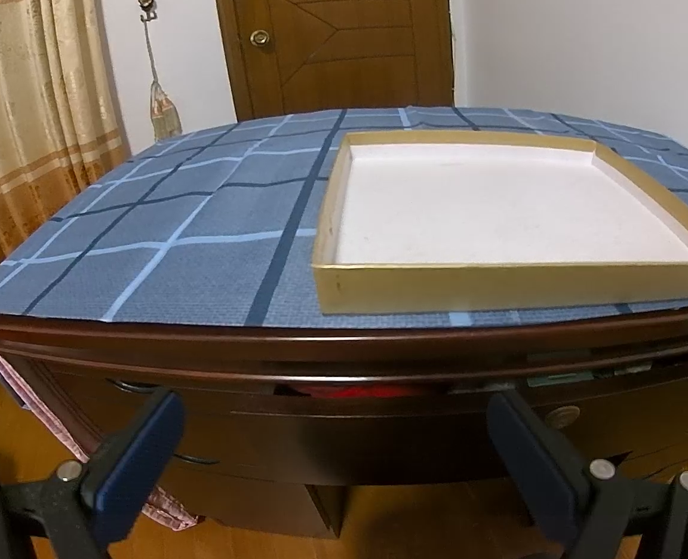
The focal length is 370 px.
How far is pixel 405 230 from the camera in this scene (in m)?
0.26

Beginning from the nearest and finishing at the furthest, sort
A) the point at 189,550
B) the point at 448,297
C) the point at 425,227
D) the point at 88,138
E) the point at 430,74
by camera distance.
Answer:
the point at 448,297, the point at 425,227, the point at 189,550, the point at 88,138, the point at 430,74

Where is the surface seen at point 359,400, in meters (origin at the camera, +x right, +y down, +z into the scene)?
(0.010, 0.072, 0.212)

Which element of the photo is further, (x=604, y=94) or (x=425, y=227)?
(x=604, y=94)

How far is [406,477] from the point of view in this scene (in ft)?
0.86

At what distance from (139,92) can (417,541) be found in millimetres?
1588

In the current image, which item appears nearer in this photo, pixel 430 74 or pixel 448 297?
pixel 448 297

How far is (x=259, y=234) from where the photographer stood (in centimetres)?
26.3

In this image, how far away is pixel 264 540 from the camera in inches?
27.10

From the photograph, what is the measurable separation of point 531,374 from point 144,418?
0.639ft

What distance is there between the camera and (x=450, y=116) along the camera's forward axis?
0.56 meters

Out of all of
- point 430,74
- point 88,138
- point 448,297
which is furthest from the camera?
point 430,74

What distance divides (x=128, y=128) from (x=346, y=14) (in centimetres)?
89.0

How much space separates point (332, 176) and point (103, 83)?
118.4 cm

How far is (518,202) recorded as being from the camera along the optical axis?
280 mm

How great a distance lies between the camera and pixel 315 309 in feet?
0.63

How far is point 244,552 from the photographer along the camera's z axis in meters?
0.66

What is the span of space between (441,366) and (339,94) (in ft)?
4.25

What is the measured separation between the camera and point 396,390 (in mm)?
205

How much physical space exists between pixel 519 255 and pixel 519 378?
79mm

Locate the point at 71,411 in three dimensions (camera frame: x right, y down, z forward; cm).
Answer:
(-37.7, 18.1, 38.1)

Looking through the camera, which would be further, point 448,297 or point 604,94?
point 604,94

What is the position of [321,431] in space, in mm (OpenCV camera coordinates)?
(-15, 102, 231)
